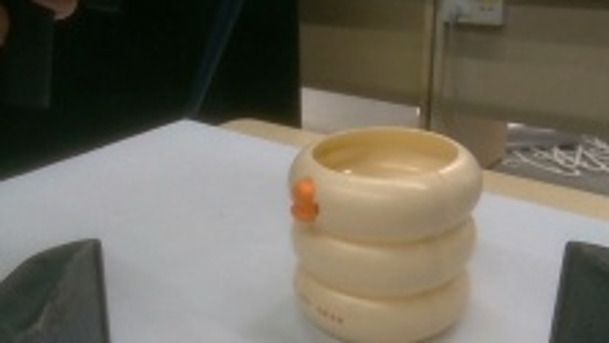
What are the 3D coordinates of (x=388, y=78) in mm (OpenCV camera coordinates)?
(265, -295, 1978)

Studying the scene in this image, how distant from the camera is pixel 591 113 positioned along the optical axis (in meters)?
1.68

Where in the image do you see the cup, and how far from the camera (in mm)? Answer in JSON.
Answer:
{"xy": [388, 237], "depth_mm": 296}

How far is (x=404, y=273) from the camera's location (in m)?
0.30

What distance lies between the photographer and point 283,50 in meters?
1.42

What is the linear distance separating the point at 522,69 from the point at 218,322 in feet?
5.18

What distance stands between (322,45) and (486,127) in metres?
0.67

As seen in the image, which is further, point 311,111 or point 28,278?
point 311,111

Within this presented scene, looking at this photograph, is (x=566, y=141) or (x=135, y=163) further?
(x=566, y=141)

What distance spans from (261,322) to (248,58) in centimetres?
102.4

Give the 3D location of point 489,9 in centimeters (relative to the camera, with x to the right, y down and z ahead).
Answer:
(50.5, -44.0, 171.6)

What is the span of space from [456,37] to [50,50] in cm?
163.9

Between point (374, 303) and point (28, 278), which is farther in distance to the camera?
point (374, 303)

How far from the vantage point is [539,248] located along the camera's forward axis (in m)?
0.43

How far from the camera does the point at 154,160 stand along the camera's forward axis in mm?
610

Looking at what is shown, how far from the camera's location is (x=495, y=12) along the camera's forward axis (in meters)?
1.71

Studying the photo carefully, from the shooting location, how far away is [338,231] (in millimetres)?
303

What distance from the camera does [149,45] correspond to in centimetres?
70.3
